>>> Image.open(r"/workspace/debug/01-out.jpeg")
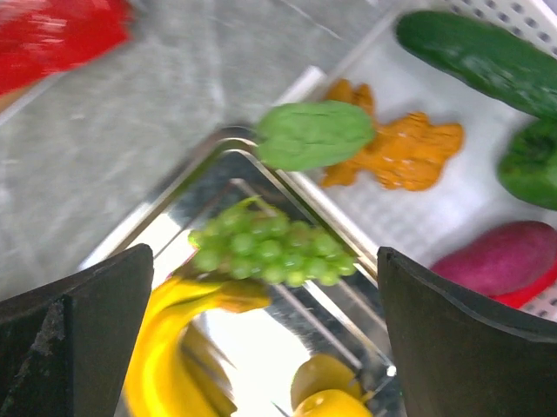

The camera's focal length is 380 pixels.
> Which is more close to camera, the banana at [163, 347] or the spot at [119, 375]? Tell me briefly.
Closer: the spot at [119, 375]
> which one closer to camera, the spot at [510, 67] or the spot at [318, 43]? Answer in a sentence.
The spot at [510, 67] is closest.
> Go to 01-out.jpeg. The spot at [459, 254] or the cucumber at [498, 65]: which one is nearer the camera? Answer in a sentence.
The cucumber at [498, 65] is closer to the camera.
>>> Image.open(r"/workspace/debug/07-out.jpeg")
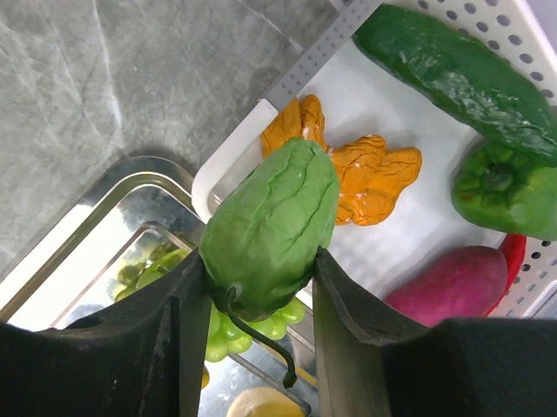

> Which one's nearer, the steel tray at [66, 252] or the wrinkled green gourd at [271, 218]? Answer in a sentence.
The wrinkled green gourd is nearer the lens.
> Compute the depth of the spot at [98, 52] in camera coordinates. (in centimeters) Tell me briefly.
23.2 cm.
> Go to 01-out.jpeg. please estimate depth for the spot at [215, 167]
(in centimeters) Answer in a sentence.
The depth is 34.9 cm.
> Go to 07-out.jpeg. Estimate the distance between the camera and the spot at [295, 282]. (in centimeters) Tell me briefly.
Maybe 13.0 cm.
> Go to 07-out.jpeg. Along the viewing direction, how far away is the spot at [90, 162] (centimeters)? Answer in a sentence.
It's 24.5 cm away.
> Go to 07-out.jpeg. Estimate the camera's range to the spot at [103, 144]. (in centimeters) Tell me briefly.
Depth: 24.4 cm.
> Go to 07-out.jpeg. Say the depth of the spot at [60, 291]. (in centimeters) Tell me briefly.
Estimated at 25.6 cm.
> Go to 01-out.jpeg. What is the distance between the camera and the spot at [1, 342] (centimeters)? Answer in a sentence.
I'd say 6.8 cm.
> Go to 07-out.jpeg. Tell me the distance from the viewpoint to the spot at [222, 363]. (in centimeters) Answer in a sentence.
The camera is 30.4 cm from the spot at [222, 363].
